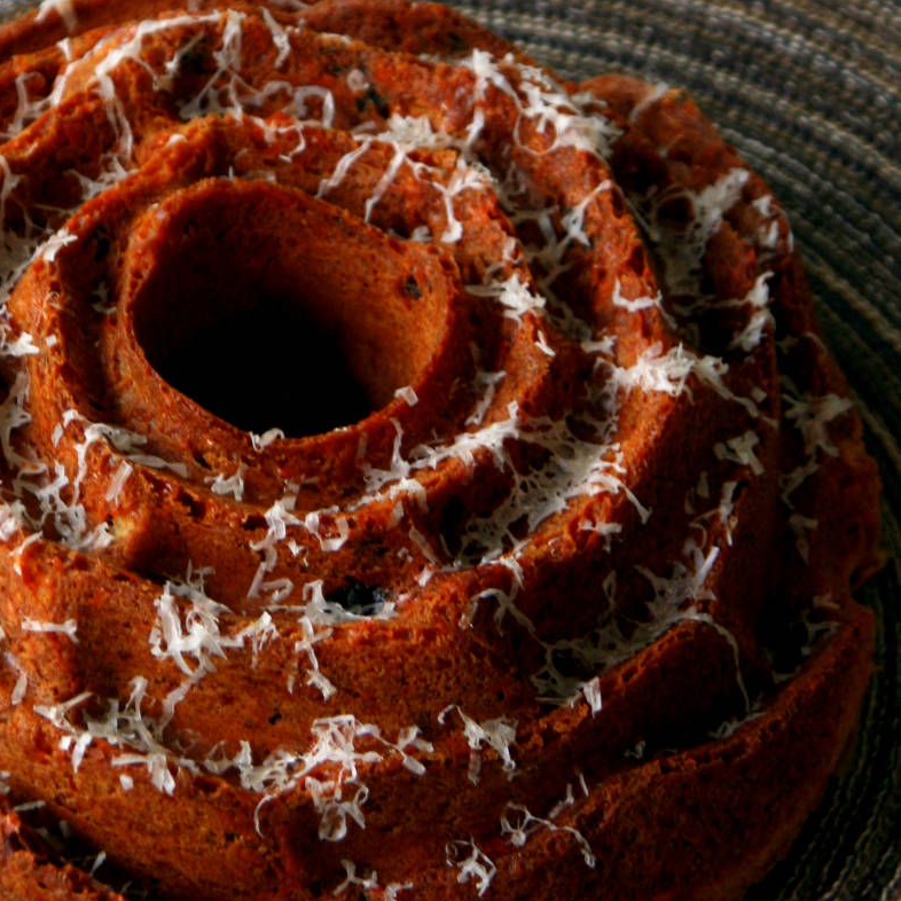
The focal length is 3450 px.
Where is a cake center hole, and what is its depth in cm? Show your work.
Pixel: (280, 307)
Edge pixels: (134, 269), (435, 347)
Span in the image = sqrt((435 - 134)^2 + (347 - 269)^2) = 311 px
Actual span: about 5.9 cm
Depth = focal length * actual span / span in the image = 3450 * 5.9 / 311 = 65.5 cm
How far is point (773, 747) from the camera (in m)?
0.624
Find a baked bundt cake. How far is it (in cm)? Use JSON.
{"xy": [277, 530], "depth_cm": 60.3}
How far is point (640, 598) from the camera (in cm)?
62.1
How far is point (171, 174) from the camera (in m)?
0.651
